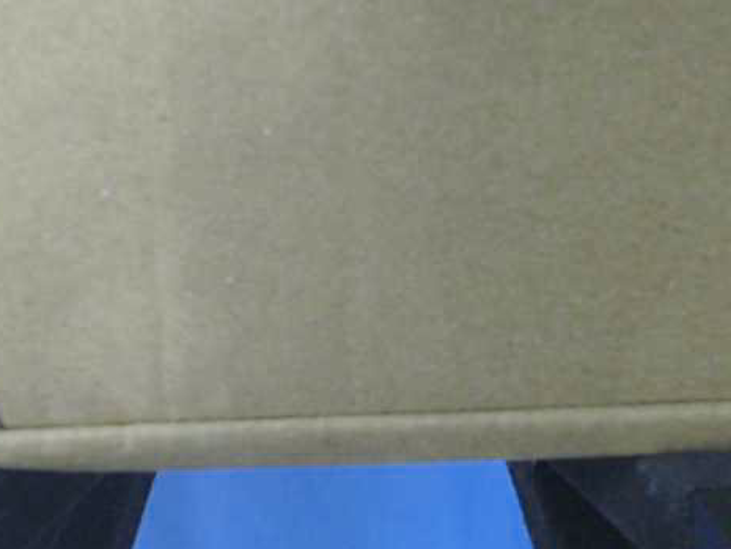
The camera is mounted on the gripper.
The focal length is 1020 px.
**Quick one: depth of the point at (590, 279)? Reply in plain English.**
The camera depth at the point at (590, 279) is 9.1 centimetres.

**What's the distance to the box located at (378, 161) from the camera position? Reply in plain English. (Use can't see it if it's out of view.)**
From the viewpoint of this photo, the box located at (378, 161) is 8.6 centimetres away.

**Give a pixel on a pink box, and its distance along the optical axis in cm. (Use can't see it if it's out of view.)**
can't see it

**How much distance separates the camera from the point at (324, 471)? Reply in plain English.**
The point at (324, 471) appears at a camera distance of 33.5 centimetres.

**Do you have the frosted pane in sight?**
no

